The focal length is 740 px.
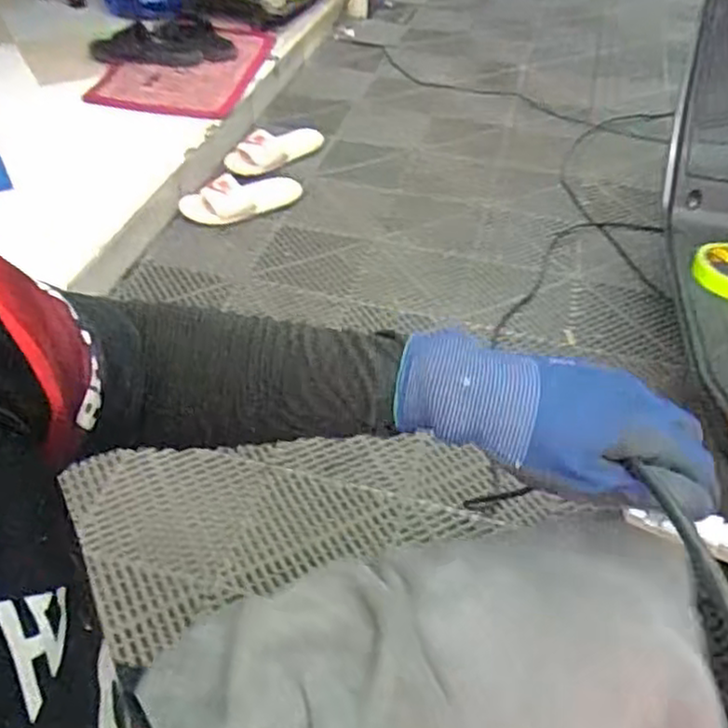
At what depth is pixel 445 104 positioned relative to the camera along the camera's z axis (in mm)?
1813

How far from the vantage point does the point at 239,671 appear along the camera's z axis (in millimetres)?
413

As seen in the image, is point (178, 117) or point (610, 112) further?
point (610, 112)

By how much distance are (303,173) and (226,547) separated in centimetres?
85.2

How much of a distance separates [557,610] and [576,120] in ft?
5.152

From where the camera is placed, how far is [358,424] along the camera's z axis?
423mm

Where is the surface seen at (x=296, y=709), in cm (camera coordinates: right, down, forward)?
(-3.8, 19.2, 41.1)

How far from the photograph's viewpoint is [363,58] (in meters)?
1.977

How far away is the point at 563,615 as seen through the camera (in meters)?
0.421

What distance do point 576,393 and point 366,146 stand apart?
1.402 metres

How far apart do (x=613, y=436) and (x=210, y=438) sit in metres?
0.237

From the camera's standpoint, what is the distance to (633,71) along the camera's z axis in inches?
75.31

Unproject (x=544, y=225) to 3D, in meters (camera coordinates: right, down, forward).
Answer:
(0.358, -0.274, 1.468)

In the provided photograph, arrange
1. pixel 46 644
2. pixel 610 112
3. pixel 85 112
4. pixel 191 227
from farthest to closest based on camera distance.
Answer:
pixel 610 112
pixel 85 112
pixel 191 227
pixel 46 644

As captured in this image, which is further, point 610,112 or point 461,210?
point 610,112

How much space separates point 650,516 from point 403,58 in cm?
177.1

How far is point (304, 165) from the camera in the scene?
5.048ft

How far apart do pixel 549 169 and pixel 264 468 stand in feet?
3.243

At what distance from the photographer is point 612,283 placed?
1.344 meters

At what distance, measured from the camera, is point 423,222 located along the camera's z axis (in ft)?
4.692

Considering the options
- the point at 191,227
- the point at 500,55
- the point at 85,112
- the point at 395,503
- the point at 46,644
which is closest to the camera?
the point at 46,644

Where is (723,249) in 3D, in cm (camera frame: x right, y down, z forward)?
(38.9, -12.4, 79.9)
